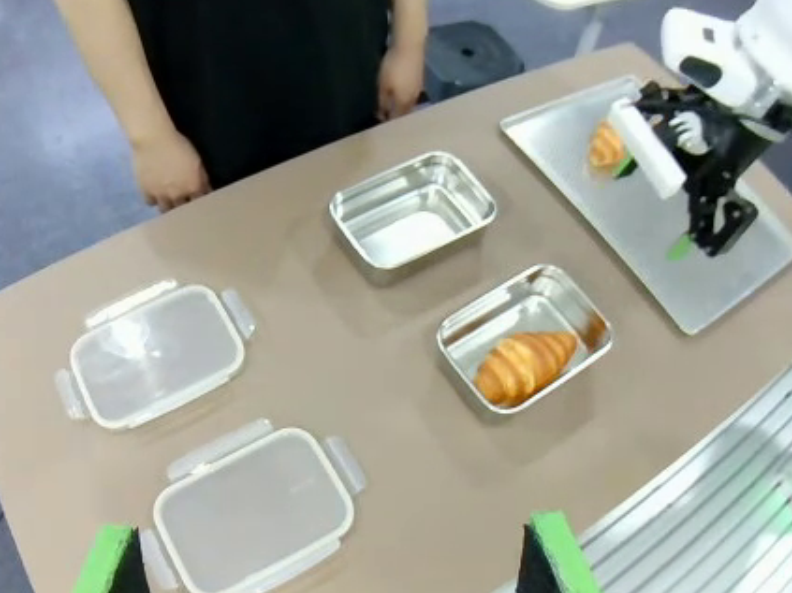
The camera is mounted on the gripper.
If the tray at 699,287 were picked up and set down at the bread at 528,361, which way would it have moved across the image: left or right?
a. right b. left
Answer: b
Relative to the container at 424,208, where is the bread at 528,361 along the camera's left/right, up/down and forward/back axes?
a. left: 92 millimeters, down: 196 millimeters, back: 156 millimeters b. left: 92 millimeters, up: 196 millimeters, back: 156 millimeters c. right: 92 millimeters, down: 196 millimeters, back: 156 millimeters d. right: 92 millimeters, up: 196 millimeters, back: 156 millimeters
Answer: c
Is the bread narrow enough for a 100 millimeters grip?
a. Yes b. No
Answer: a
